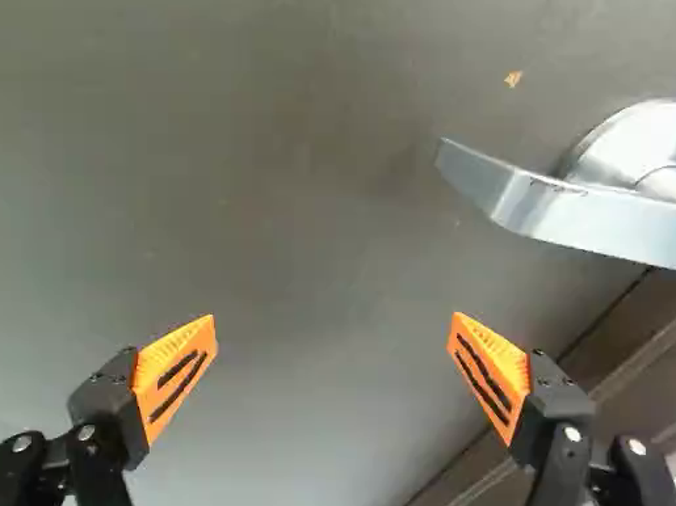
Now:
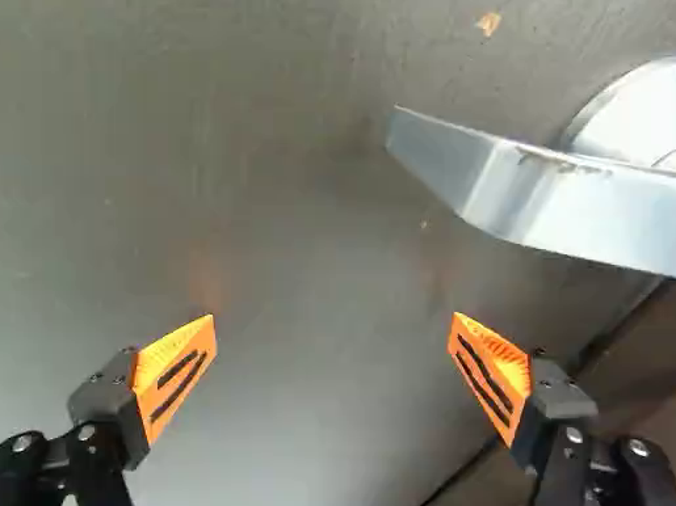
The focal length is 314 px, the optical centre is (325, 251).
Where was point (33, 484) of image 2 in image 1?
on the gripper
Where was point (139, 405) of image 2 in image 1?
on the gripper
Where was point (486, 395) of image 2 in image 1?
on the gripper
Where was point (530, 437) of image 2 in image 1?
on the gripper
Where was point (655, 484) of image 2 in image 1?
on the gripper
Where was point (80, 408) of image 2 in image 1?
on the gripper
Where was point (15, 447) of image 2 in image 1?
on the gripper
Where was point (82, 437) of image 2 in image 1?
on the gripper
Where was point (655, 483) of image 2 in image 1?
on the gripper
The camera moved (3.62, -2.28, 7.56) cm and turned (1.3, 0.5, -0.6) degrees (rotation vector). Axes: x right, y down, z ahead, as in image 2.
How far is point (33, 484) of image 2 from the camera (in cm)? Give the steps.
Same point in image 1: it moves with the camera, so can't triangulate
Estimated depth ≈ 9.5 cm
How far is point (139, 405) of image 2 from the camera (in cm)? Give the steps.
Same point in image 1: it moves with the camera, so can't triangulate
Estimated depth ≈ 11.8 cm
